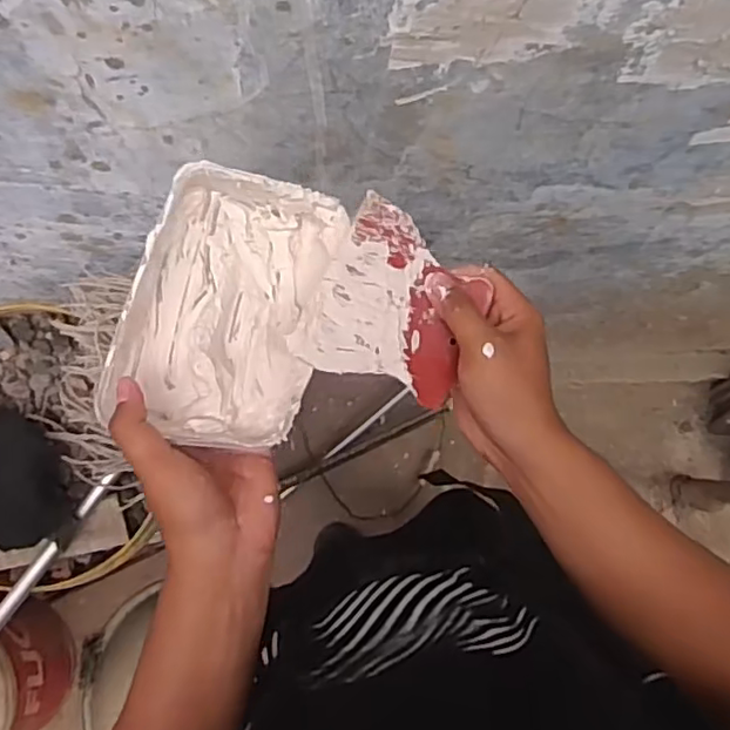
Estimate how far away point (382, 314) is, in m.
0.45
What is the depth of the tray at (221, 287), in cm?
42.6
